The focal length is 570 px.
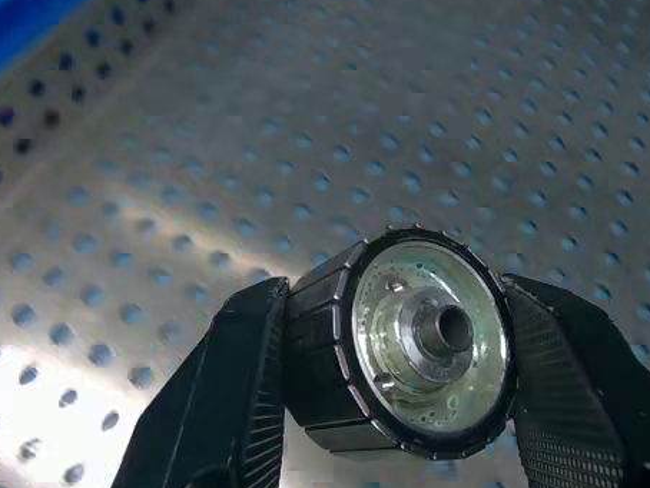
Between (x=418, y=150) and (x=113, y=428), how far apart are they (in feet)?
0.500

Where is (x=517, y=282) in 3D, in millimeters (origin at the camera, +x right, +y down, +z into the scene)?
(31, 6, 91)

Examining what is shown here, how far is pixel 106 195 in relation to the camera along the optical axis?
0.689 ft

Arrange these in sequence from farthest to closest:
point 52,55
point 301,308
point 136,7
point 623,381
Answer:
point 136,7 > point 52,55 > point 301,308 > point 623,381

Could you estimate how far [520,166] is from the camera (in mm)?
232

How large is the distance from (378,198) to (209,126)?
7.6 cm

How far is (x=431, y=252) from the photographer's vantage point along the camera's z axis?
9.5 centimetres

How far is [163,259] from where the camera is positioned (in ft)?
0.651

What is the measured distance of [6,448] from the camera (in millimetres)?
164

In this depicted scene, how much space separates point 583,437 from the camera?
6.7 cm

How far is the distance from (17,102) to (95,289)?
0.232 ft

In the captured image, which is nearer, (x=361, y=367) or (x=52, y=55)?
(x=361, y=367)

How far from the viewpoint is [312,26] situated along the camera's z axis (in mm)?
268

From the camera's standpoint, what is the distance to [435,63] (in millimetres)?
261

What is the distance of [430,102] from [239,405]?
207 millimetres

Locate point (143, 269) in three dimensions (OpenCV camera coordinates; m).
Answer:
(-0.063, 0.009, 0.196)

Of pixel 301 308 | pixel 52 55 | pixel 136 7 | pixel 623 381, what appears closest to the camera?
pixel 623 381

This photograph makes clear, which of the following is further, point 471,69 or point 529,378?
point 471,69

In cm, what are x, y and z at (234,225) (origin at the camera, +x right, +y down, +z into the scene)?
(-3.3, -0.7, 20.8)

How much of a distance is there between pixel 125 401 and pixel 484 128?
0.580ft

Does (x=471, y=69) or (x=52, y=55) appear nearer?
(x=52, y=55)

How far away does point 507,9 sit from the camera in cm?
28.6

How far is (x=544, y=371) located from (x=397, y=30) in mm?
228
